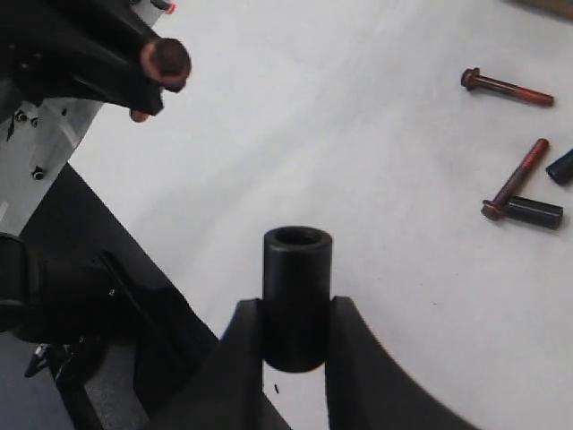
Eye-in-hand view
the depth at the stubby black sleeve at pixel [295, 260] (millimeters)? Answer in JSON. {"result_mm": 106}
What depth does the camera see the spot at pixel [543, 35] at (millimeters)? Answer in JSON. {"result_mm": 376}
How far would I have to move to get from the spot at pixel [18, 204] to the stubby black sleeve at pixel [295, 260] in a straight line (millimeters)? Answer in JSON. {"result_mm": 2837}
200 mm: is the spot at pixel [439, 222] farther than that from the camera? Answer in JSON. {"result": true}
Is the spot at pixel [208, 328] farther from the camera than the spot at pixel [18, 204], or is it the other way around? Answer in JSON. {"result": "spot at pixel [18, 204]"}
